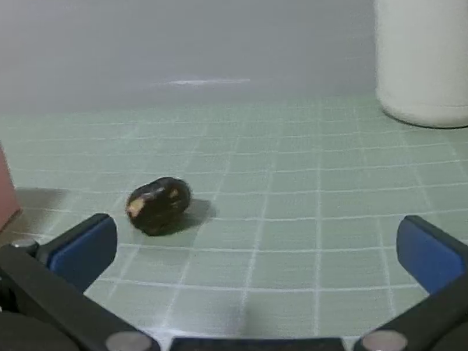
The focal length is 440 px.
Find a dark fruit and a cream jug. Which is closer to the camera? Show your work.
Dark fruit: at (159, 206), depth ≈ 25.9 cm
Cream jug: at (438, 35), depth ≈ 34.9 cm
Compare the depths: 25.9 < 34.9
Closer to the camera: dark fruit
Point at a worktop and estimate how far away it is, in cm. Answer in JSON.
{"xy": [386, 187], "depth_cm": 29.9}
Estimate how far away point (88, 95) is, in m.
0.58
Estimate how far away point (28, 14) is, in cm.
55.3
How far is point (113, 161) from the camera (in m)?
0.38
